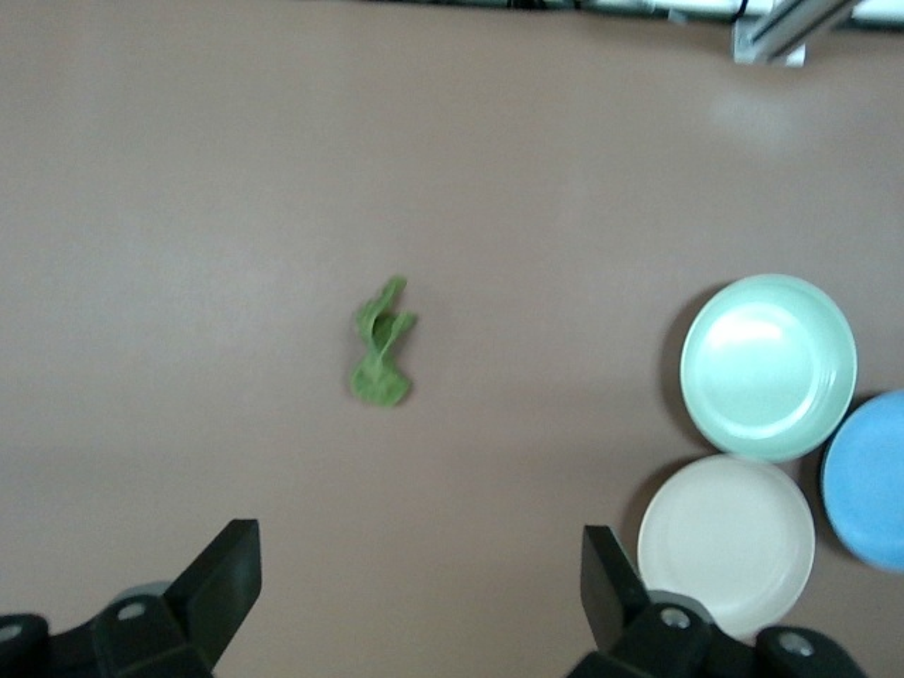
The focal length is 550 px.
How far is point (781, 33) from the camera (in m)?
0.555
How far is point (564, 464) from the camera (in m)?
0.600
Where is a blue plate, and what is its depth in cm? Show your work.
Pixel: (875, 482)
Edge pixels: (862, 404), (862, 560)
Apparent size = 560 - 404 = 156 px
Actual size ≈ 17.0 cm
Depth = focal length · actual size / apparent size = 550 · 17.0 / 156 = 59.9 cm
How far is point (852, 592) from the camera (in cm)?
62.2
